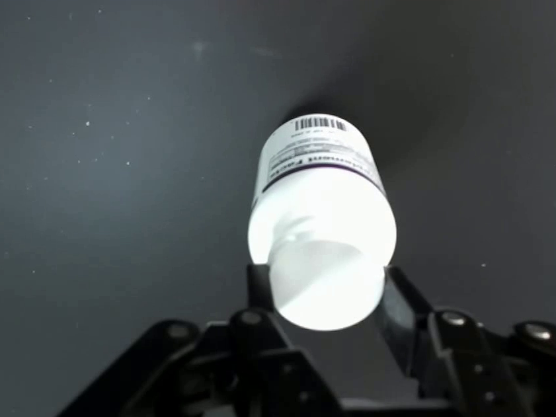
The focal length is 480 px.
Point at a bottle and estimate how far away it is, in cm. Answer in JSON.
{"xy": [320, 211], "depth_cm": 16.3}
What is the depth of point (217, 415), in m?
0.384
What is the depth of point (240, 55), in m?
0.241
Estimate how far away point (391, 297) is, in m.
0.154
